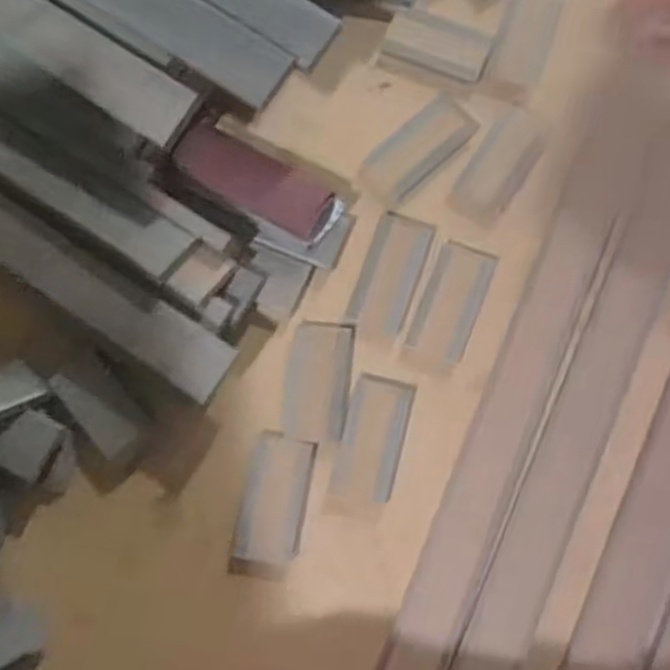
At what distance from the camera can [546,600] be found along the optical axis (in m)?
0.48

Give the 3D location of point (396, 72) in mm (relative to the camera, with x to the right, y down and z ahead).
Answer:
(49, -203, 536)

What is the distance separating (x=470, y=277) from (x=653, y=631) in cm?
26.0

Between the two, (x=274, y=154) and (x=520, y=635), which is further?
(x=274, y=154)

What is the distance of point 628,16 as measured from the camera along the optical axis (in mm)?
435

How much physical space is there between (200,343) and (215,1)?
0.22m

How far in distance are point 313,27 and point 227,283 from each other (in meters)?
0.18

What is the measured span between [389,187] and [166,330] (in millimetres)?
188

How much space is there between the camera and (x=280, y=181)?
1.695 ft

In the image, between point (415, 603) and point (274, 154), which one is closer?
point (415, 603)

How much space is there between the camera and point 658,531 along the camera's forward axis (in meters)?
0.48

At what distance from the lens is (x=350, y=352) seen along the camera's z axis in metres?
0.51

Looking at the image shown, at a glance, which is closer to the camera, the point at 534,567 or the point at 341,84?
the point at 534,567

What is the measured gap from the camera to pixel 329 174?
1.741ft

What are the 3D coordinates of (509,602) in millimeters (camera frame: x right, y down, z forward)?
(116, 172, 479)

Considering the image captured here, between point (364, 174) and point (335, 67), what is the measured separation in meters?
0.09

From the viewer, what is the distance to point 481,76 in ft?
1.72

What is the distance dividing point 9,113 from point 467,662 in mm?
474

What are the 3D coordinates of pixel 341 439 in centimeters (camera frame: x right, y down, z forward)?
(0.7, 6.9, 50.2)

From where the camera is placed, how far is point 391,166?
52.7cm

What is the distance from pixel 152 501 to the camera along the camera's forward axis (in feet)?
1.71
